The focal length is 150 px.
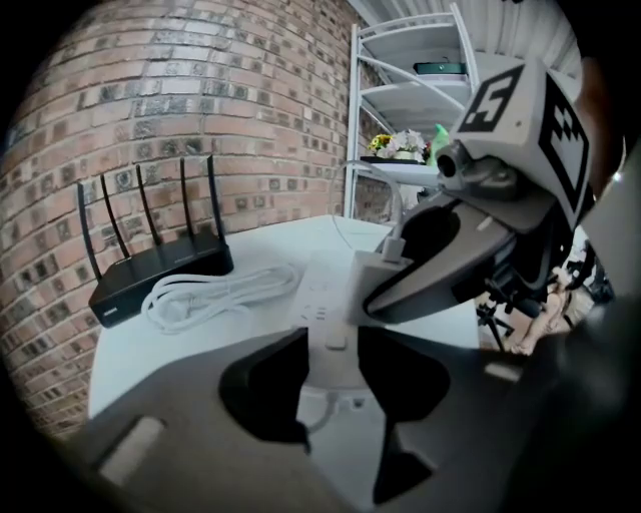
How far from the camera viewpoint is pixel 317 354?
0.321ft

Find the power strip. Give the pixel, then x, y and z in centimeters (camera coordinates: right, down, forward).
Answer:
(324, 300), at (-0.1, 4.4, 14.0)

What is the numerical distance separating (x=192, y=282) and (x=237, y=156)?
1.353 ft

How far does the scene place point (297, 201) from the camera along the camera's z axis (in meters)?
0.597

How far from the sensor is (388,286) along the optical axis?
3.74 inches

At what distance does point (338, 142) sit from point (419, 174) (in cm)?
41.8

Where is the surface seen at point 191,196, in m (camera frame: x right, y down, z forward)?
(-0.361, -0.156, 0.314)

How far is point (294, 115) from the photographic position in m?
0.443

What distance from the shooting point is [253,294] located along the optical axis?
0.177m

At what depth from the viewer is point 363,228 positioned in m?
0.525

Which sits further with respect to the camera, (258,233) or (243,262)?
(258,233)

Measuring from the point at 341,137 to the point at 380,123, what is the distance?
1.654 ft

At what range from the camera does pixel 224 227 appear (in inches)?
16.30

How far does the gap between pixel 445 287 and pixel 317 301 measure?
0.104 meters

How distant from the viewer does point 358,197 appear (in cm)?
92.3

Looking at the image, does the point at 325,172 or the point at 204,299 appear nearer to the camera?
the point at 204,299

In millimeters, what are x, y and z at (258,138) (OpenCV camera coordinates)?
(-214, -374, 392)

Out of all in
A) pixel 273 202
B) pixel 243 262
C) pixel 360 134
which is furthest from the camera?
pixel 360 134
